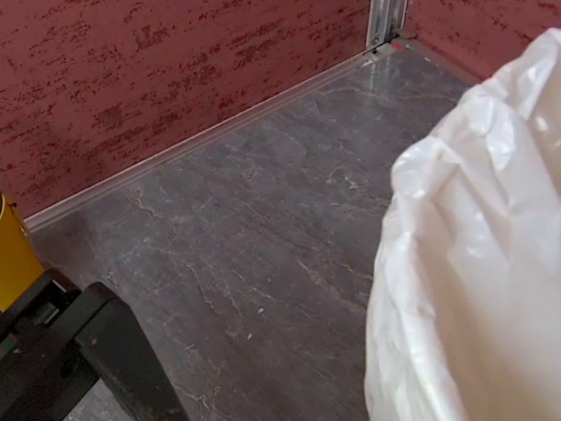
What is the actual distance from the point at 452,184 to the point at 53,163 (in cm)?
56.8

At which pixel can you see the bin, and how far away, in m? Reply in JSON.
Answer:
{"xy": [480, 322], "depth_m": 0.196}

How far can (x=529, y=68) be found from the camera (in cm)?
22.1

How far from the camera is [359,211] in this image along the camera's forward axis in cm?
58.7

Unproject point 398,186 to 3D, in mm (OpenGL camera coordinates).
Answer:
(36, 6, -183)

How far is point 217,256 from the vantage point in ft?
1.809

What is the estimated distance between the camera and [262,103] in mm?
772

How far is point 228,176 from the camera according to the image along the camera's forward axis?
2.069ft

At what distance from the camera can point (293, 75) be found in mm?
798

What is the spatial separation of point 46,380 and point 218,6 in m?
0.584

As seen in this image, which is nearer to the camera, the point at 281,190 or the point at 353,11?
the point at 281,190

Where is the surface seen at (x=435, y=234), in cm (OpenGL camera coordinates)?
(4.6, -0.8, -17.8)

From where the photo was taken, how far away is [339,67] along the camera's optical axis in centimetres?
80.2

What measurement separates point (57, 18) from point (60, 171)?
0.179 metres

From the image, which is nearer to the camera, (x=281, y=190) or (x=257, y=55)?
(x=281, y=190)

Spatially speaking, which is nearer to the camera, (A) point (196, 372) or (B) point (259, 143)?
(A) point (196, 372)

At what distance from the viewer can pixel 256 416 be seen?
0.436 meters

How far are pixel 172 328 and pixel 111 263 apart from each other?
4.35 inches
